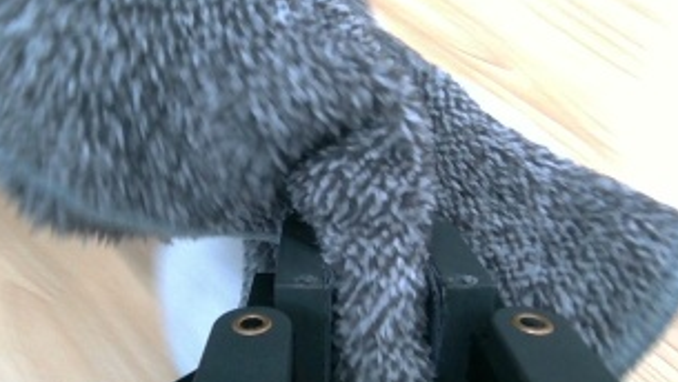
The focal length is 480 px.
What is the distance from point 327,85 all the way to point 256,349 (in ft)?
0.15

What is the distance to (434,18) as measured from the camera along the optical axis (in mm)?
313

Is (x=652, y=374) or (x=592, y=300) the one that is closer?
(x=592, y=300)

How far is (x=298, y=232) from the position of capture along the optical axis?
9.1 centimetres

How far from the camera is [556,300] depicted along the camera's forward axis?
0.11 metres

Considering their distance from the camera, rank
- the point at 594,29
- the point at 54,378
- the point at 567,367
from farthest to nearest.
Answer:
the point at 594,29 → the point at 54,378 → the point at 567,367

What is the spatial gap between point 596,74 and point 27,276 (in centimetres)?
33.2

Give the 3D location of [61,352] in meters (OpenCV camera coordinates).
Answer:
(-0.130, 0.075, 0.216)

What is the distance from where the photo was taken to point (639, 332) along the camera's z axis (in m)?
0.10

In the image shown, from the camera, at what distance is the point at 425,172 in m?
0.09

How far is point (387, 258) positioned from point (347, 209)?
11 millimetres

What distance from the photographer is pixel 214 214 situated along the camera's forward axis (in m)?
0.09

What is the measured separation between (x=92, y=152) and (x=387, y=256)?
5.6 centimetres

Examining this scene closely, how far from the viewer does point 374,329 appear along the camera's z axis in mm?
77

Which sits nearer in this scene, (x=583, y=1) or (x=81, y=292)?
(x=81, y=292)

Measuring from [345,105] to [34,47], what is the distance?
0.177ft

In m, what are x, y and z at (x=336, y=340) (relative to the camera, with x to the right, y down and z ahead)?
(0.000, 0.025, 0.078)

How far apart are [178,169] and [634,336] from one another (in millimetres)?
96

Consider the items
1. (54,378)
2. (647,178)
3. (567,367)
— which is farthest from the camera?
(647,178)

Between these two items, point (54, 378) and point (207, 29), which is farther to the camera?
point (54, 378)

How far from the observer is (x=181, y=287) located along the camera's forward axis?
0.757 ft

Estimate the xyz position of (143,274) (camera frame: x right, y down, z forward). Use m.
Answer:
(-0.097, 0.041, 0.234)

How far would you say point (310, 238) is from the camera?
0.09 m
